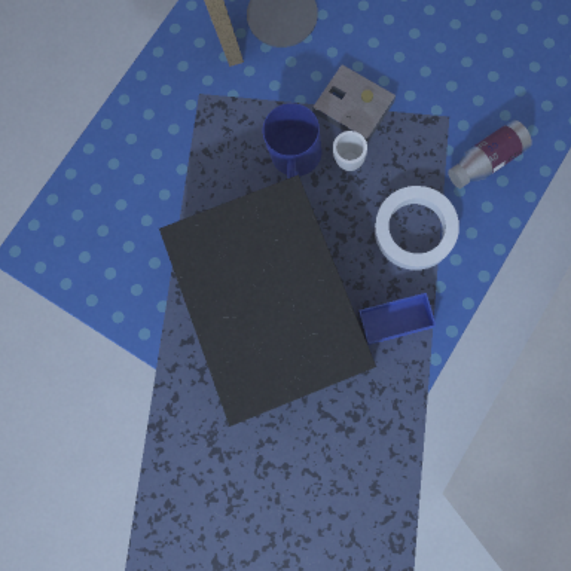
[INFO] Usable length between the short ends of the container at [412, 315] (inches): 3.4
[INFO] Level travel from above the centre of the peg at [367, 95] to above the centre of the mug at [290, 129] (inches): 4.9
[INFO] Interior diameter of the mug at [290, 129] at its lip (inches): 2.7
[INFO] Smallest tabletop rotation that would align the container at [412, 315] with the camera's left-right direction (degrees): 14
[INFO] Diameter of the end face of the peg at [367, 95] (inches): 0.6
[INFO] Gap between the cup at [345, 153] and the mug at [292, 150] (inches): 0.7
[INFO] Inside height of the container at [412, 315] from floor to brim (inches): 1.2
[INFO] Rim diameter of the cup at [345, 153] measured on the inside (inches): 1.4
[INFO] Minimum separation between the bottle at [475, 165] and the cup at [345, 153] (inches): 4.5
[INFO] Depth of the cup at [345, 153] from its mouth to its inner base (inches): 1.7
